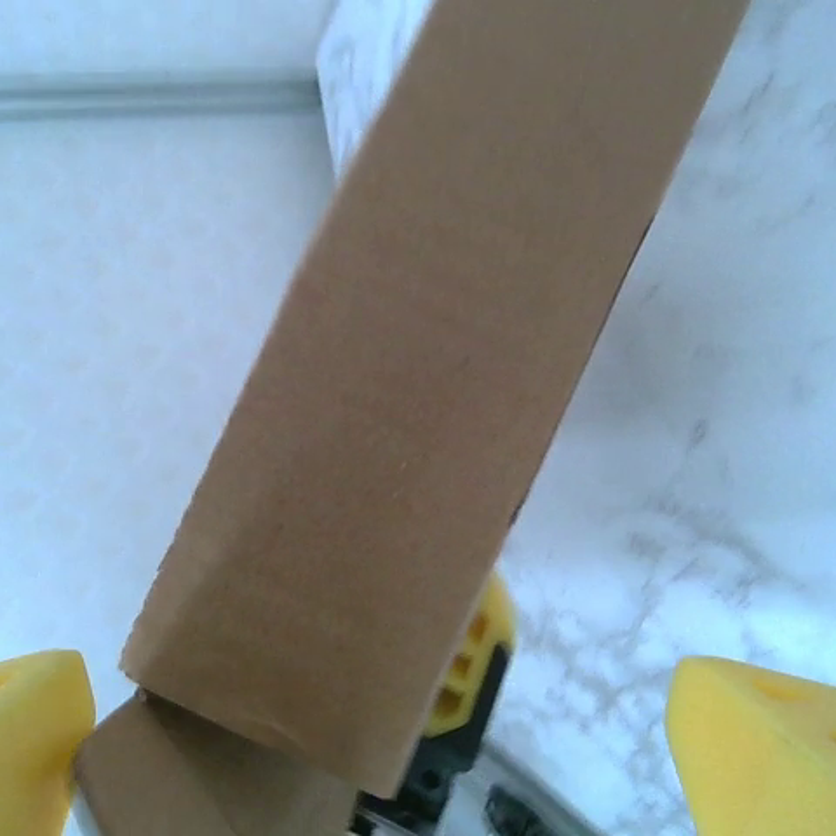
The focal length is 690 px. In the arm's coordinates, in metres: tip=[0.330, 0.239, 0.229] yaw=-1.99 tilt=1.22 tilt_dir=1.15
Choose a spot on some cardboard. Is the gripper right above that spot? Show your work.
Cardboard: pixel (382, 448)
Going straight down, the gripper lands at: (380, 688)
Gap right in the image ≈ -0.018 m
Gap up in the image ≈ 0.027 m
Image right, in the arm's axes = (cos(yaw), sin(yaw)) = (cos(-1.99), sin(-1.99)) = (-0.407, -0.913)
Image up, in the arm's axes = (-sin(yaw), cos(yaw)) = (0.913, -0.407)
Move = gap right × image right + gap up × image up = -0.018 × (-0.407, -0.913) + 0.027 × (0.913, -0.407) = (0.032, 0.005) m
Goal = tip + move = (0.330, 0.239) + (0.032, 0.005) = (0.362, 0.244) m
Distance to move = √(0.032² + 0.005²) = 0.032 m
Lined up (within 0.02 m)? 0.032 ≥ 0.02, so no
